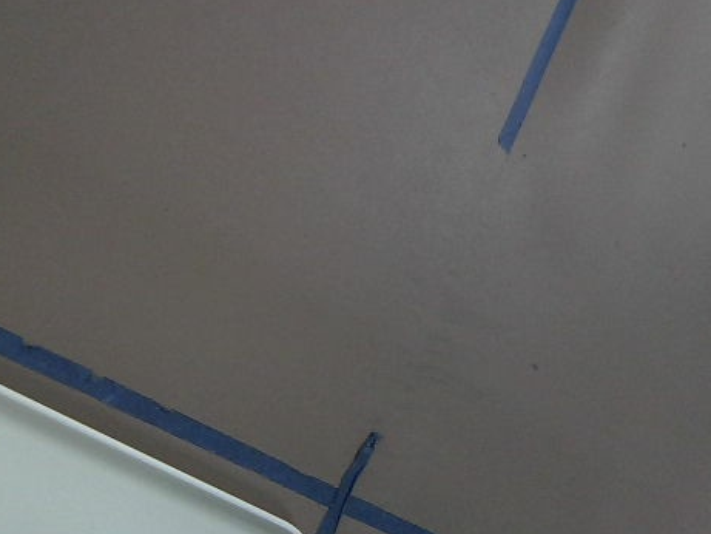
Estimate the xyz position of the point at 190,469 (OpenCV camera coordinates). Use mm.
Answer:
(-74, 91, 316)

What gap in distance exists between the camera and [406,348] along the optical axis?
0.370 metres

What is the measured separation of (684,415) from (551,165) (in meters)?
0.184

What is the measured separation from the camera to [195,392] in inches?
12.53

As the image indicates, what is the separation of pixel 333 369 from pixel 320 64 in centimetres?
15.0

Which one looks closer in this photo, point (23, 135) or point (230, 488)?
point (23, 135)

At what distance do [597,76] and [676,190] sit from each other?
9.2 cm

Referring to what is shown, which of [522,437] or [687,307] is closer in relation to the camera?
[522,437]

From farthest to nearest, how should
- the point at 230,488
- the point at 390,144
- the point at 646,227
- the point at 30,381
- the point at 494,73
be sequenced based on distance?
the point at 646,227 → the point at 494,73 → the point at 390,144 → the point at 230,488 → the point at 30,381

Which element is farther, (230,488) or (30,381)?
(230,488)

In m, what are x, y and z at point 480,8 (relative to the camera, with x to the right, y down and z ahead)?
(0.068, -0.141, 0.397)

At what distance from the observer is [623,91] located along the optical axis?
0.445 meters

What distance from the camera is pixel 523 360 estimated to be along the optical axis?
1.330ft

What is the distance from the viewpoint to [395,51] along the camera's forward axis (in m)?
0.371

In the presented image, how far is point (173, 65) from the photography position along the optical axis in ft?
1.039

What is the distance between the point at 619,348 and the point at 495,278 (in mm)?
99

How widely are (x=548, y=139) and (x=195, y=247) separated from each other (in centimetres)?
21.5

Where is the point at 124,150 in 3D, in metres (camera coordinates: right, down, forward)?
(-0.100, -0.051, 0.306)

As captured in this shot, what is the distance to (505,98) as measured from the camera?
0.403 metres

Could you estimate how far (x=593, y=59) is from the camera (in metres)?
0.434

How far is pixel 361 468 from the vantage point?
1.171 ft

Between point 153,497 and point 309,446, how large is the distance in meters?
0.077

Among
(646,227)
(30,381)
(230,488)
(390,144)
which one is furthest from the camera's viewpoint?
(646,227)
